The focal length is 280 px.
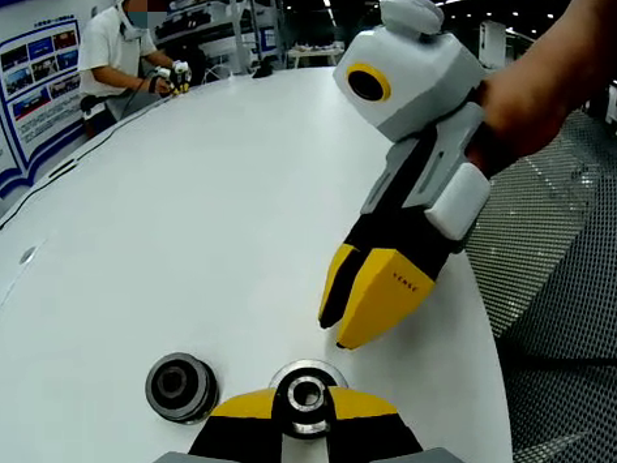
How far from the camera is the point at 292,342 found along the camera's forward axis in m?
0.16

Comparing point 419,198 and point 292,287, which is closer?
point 419,198

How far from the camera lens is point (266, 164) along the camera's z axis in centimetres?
36.4

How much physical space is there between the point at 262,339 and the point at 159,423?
89 millimetres

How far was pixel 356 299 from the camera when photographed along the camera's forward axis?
0.376ft

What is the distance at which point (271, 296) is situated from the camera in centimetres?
19.3

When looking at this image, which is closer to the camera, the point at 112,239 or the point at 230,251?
the point at 230,251

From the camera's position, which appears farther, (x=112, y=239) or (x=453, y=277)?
(x=112, y=239)

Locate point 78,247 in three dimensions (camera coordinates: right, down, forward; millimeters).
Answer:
(-299, 11, 269)

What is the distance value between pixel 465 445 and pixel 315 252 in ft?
0.59

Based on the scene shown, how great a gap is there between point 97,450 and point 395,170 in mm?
270

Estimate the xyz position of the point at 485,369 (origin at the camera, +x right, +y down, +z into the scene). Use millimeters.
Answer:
(113, 83, 131)

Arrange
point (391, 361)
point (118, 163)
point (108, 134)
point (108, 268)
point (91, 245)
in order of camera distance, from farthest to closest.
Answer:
point (108, 134), point (118, 163), point (91, 245), point (108, 268), point (391, 361)

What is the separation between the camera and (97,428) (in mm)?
108

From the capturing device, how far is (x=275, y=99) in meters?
0.71

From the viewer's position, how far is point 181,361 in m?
0.14

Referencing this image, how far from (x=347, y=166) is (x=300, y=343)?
0.24 meters

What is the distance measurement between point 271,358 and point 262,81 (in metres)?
1.20

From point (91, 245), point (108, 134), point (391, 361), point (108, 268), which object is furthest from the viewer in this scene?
point (108, 134)

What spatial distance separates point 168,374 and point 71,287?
0.660ft

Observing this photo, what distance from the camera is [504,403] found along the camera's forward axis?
0.363ft

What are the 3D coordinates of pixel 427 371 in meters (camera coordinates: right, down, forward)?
(0.072, 0.081, 0.138)

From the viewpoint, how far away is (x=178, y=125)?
643mm
